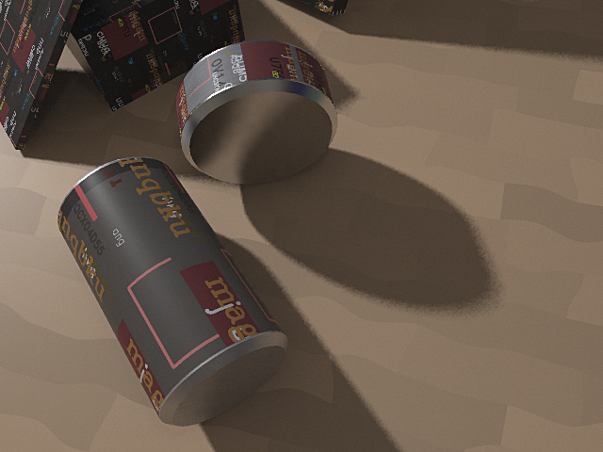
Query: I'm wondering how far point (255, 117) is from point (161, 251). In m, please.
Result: 0.085m.
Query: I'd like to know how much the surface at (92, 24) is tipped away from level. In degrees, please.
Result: 0°.
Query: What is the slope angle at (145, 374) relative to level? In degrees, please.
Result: 58°.
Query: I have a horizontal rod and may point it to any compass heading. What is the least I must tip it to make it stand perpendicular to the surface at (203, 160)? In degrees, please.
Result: 0°.
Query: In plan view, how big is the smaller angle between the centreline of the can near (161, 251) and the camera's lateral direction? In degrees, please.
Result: 56°.
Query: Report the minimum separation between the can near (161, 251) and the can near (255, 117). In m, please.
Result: 0.010m.
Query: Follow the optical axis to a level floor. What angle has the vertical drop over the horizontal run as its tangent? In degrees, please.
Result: 61°.
